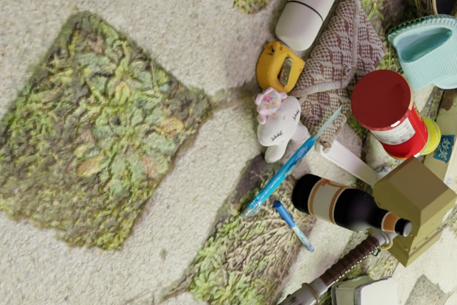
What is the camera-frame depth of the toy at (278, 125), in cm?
86.9
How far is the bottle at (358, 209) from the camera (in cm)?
96.1
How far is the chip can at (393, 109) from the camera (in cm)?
102.4
